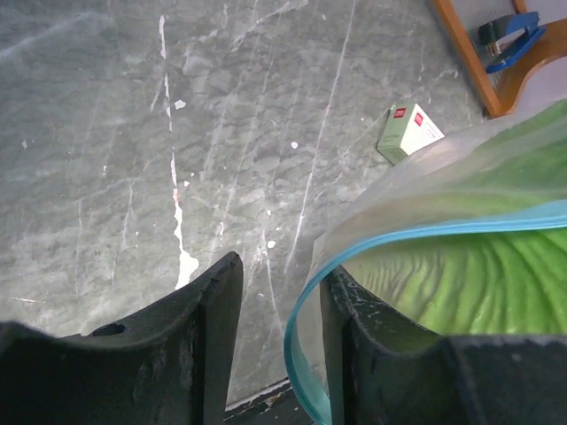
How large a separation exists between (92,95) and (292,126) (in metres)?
0.167

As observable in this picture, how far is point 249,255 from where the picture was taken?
0.336 m

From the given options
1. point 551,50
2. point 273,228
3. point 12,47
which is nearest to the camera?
point 12,47

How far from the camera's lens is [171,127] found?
290 mm

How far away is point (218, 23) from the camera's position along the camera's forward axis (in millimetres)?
307

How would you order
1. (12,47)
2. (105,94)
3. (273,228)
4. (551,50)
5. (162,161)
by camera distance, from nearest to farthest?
1. (12,47)
2. (105,94)
3. (162,161)
4. (273,228)
5. (551,50)

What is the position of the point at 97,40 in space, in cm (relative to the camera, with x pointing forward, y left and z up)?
(25.8, 12.4, 11.5)

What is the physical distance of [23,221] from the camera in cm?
24.0

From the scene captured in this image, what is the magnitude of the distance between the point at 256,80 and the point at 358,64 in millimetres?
132

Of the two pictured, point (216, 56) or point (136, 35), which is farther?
point (216, 56)

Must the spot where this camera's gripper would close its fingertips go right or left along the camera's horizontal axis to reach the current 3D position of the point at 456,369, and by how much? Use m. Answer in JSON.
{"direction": "right", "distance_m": 0.016}

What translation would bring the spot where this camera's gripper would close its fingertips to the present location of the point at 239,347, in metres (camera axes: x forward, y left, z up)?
(0.186, 0.037, -0.100)

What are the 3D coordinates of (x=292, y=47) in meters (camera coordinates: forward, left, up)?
(0.350, -0.009, 0.151)

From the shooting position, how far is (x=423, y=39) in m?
0.463

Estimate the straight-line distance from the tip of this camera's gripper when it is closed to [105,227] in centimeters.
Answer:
17.0

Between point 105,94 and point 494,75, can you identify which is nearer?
point 105,94

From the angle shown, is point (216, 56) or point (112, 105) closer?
point (112, 105)

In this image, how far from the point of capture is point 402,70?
44.3cm

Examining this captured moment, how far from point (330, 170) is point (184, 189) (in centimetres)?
15.3

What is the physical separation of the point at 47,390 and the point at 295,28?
0.365 meters

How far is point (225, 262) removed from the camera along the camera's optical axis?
5.06 inches

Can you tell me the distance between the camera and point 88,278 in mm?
263

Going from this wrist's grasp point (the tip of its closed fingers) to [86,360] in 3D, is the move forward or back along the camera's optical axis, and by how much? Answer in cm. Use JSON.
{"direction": "back", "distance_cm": 10.5}

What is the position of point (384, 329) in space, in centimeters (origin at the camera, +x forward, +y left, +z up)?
(7.7, -2.0, -2.4)

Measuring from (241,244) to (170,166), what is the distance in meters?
0.089

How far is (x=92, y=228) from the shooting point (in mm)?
263
